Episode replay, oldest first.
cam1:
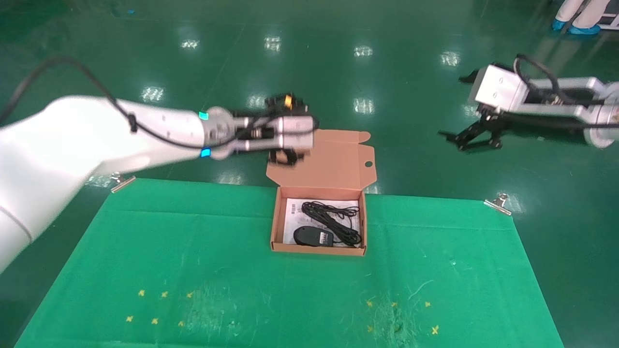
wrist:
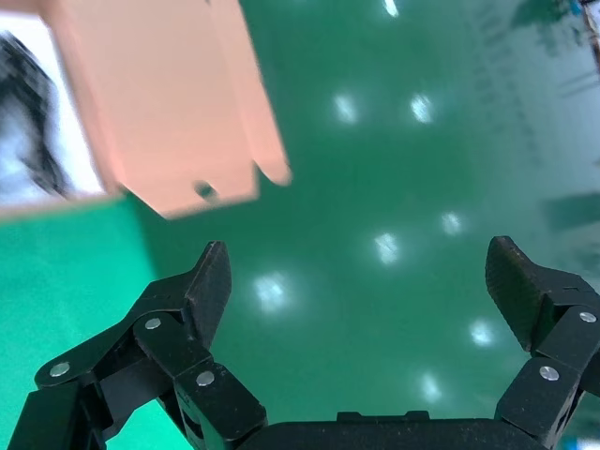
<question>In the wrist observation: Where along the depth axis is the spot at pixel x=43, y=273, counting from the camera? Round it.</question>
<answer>17 inches from the camera.</answer>
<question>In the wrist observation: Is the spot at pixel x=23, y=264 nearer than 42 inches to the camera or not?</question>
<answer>yes</answer>
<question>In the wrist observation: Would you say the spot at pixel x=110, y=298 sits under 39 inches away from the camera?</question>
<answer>yes</answer>
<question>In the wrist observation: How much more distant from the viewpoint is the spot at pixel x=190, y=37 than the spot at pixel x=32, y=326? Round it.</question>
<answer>Estimated 4 inches.</answer>
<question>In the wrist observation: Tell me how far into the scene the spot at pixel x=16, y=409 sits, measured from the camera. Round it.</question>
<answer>16 inches.</answer>
